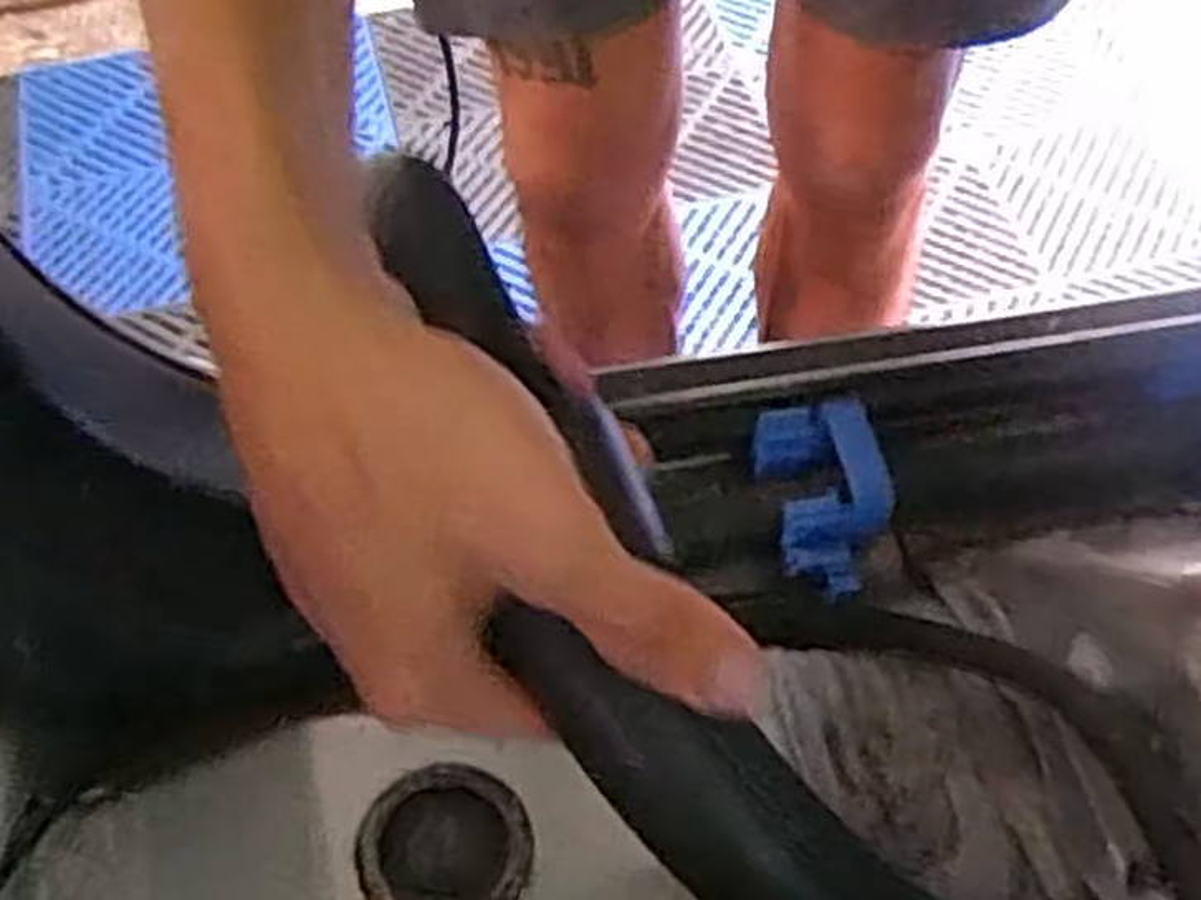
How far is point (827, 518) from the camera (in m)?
0.463
